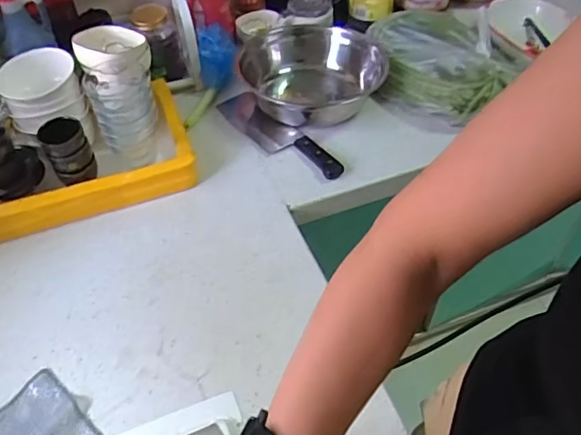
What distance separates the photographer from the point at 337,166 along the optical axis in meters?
0.808

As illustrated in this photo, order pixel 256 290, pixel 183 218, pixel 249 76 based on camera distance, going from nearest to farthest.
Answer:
pixel 256 290 < pixel 183 218 < pixel 249 76

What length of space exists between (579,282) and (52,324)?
583mm

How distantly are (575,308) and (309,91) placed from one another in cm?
70.0

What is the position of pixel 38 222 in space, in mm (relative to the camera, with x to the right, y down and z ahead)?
(-354, 7, 739)

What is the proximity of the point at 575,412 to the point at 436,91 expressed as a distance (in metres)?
0.622

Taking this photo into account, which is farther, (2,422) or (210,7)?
(210,7)

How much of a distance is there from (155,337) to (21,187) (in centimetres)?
30.8

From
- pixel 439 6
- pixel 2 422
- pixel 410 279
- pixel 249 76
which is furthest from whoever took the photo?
pixel 439 6

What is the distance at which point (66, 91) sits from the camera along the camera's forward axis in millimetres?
753

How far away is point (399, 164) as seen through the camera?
841mm

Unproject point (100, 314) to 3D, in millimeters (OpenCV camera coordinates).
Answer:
(-241, 123, 675)

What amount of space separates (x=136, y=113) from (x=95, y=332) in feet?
0.968

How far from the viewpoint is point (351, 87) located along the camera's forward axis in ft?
2.951

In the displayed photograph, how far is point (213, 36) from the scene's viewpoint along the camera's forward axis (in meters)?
0.966

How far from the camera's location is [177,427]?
1.876 feet

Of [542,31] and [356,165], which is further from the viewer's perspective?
[542,31]

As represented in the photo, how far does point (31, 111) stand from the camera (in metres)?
0.756

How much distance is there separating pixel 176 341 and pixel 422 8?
2.701 ft

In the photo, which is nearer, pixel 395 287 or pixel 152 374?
pixel 395 287

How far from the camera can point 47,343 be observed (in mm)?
643

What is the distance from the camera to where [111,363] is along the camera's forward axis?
24.69 inches

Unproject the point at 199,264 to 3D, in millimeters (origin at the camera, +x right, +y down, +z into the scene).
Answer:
(-123, 63, 720)
